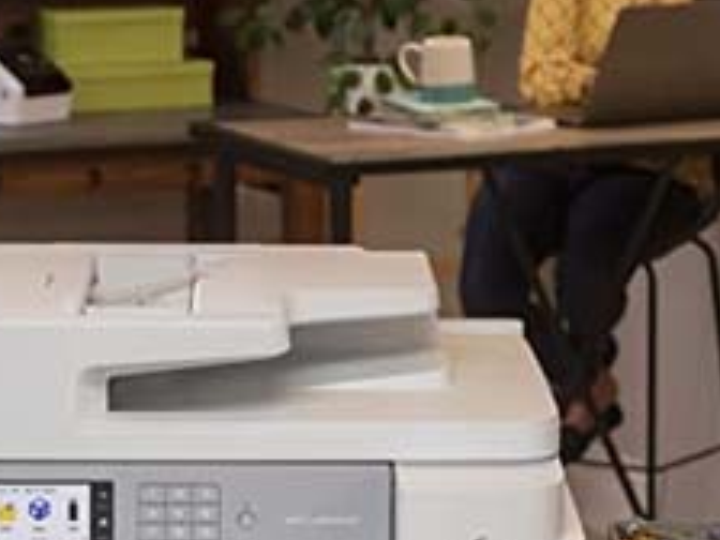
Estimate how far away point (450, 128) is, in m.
4.55
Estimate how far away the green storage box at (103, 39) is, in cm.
545.3
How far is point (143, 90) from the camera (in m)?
5.48
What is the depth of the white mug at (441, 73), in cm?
462.7
